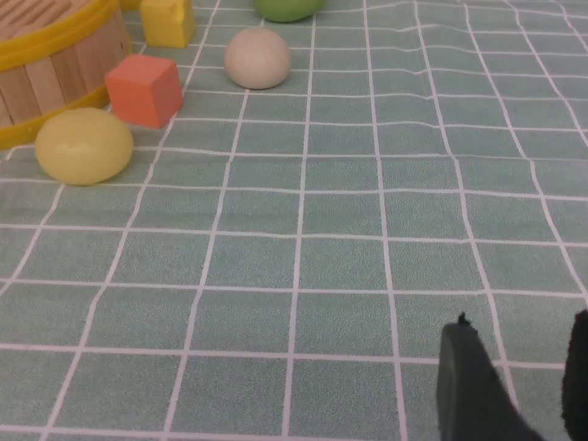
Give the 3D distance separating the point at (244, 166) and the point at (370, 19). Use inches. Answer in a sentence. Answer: Taking depth into account, the point at (244, 166) and the point at (370, 19) are 9 in apart.
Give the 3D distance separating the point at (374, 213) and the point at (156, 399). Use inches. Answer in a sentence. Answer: Taking depth into account, the point at (374, 213) and the point at (156, 399) are 6 in apart.
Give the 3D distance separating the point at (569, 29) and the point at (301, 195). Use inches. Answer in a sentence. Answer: Taking depth into account, the point at (569, 29) and the point at (301, 195) are 12 in apart.
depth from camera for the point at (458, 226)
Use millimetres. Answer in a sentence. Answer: The camera sees the point at (458, 226) at a depth of 301 mm.
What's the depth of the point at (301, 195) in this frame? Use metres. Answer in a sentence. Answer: Along the camera's viewing axis, the point at (301, 195) is 0.33 m out.
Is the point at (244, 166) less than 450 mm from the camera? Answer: yes
